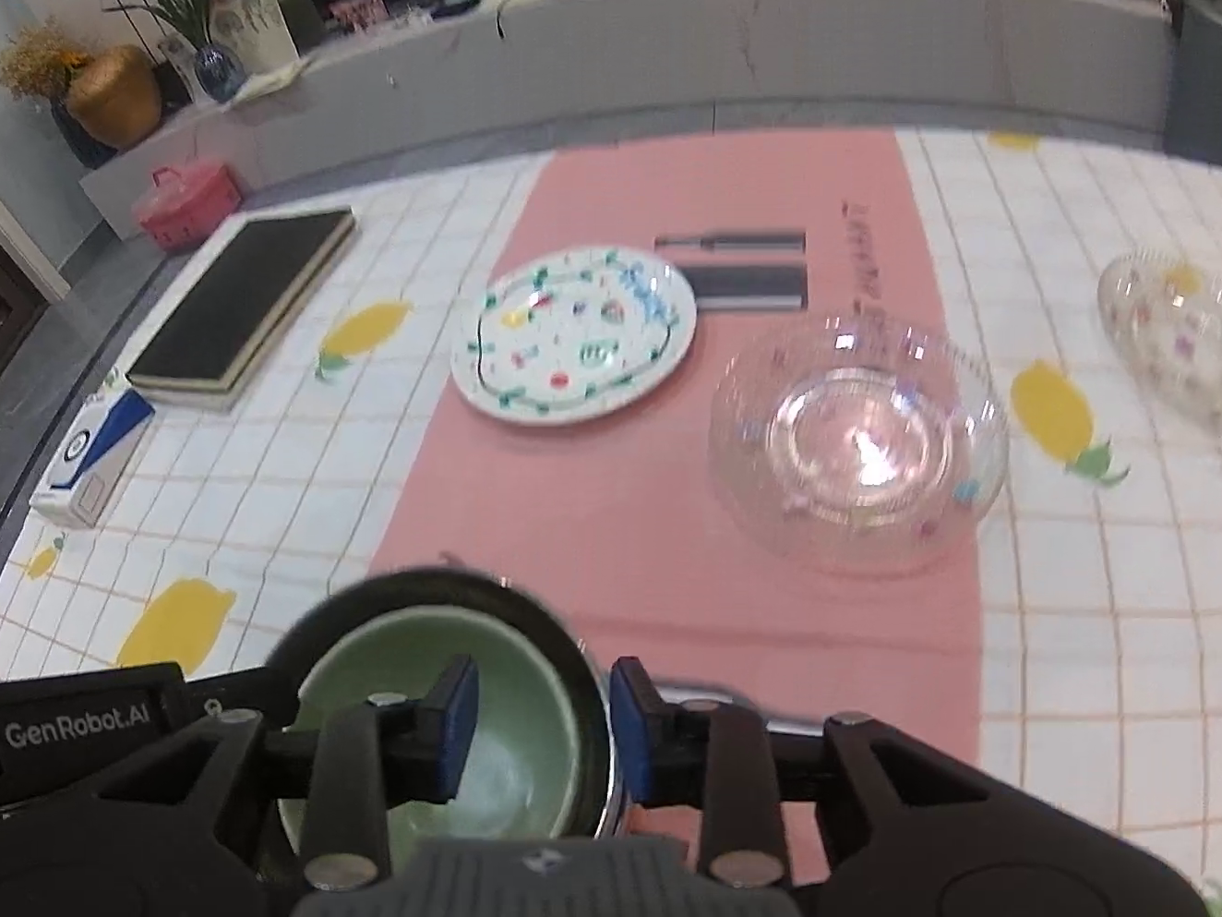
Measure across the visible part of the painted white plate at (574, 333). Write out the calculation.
Real size ≈ 14.3 cm
Edges: (452, 373), (693, 298)
Apparent size = √((693 − 452)² + (373 − 298)²) = 252 px
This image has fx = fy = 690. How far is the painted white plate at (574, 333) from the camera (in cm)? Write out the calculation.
Distance = focal length × real size / apparent size = 690 × 14.3 / 252 = 39.2 cm
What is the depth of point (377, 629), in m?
0.212
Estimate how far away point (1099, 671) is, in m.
0.211
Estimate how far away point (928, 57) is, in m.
1.025
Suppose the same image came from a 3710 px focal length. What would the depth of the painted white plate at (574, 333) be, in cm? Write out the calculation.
Distance = focal length × real size / apparent size = 3710 × 14.3 / 252 = 210.5 cm
